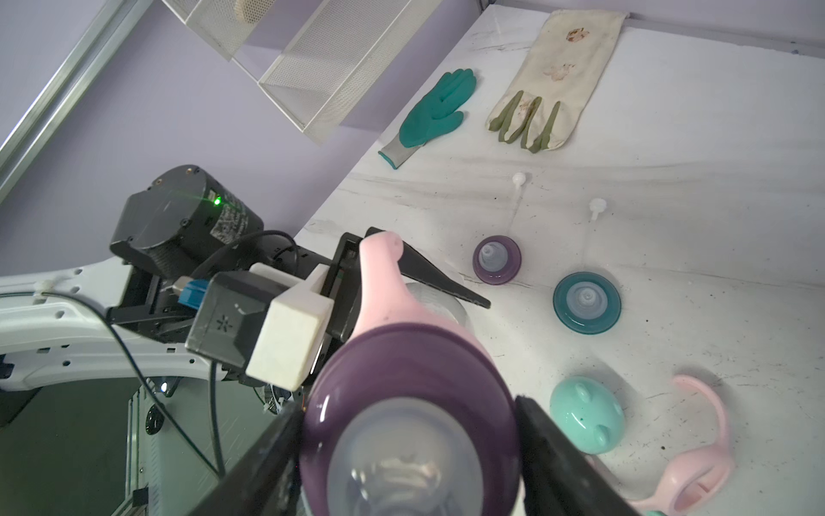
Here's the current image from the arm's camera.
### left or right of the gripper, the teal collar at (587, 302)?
right

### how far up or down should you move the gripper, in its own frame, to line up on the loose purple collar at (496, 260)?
3.8 inches down

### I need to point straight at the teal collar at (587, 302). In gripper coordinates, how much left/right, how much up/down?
7.8 inches right, 4.1 inches down

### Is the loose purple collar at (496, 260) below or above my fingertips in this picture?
above

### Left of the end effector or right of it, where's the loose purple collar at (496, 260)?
right

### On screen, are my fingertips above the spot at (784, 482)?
yes

